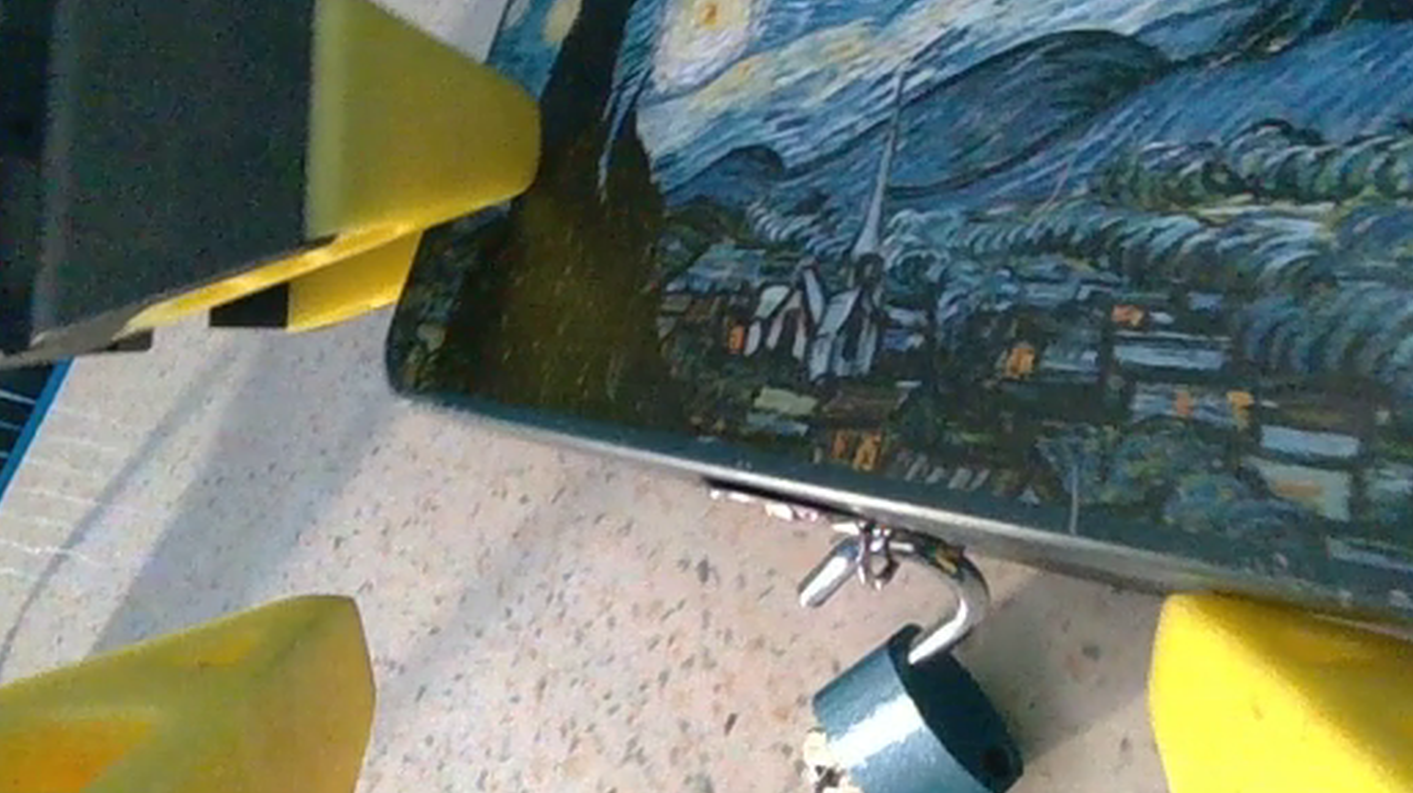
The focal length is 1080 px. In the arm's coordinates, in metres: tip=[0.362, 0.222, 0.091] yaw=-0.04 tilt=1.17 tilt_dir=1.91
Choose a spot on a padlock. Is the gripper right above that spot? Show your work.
Padlock: at (909, 736)
Going straight down, the gripper lands at: (1151, 748)
Gap right in the picture ≈ -0.025 m
Gap up in the picture ≈ 0.002 m
Picture right, in the arm's axes = (cos(yaw), sin(yaw)) = (cos(-0.04), sin(-0.04)) = (0.999, -0.040)
Picture up, in the arm's axes = (-sin(yaw), cos(yaw)) = (0.040, 0.999)
Move = gap right · picture right + gap up · picture up = -0.025 · (0.999, -0.040) + 0.002 · (0.040, 0.999) = (-0.025, 0.003) m
Target = tip + move = (0.362, 0.222) + (-0.025, 0.003) = (0.337, 0.225) m
Length of the move = √((-0.025)² + 0.003²) = 0.025 m
Lined up (within 0.02 m)? 0.025 ≥ 0.02, so no
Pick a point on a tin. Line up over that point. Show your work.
Tin: at (1096, 130)
Going straight down, the gripper lands at: (1151, 748)
Gap right in the picture ≈ 0.036 m, ignoring height (the point only appears left of the landing spot because of the viewpoint)
Gap up in the picture ≈ 0.040 m
Picture right, in the arm's axes = (cos(yaw), sin(yaw)) = (cos(-0.04), sin(-0.04)) = (0.999, -0.040)
Picture up, in the arm's axes = (-sin(yaw), cos(yaw)) = (0.040, 0.999)
Move = gap right · picture right + gap up · picture up = 0.036 · (0.999, -0.040) + 0.040 · (0.040, 0.999) = (0.038, 0.039) m
Target = tip + move = (0.362, 0.222) + (0.038, 0.039) = (0.400, 0.261) m
Length of the move = √(0.038² + 0.039²) = 0.054 m
Already lined up (within 0.02 m)? 0.054 ≥ 0.02, so no
